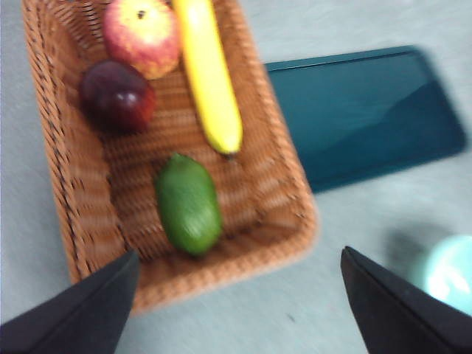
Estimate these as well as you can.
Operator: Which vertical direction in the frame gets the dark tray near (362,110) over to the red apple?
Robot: up
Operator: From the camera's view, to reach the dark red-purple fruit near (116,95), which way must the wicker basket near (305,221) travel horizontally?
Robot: left
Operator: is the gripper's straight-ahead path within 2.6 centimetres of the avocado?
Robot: no
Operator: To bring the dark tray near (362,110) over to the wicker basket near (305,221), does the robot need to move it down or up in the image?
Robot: down
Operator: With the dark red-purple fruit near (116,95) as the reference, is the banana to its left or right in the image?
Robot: right
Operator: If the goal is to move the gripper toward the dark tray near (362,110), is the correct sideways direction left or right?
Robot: right
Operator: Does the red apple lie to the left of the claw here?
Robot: yes
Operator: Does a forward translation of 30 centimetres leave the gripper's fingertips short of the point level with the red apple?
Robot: no
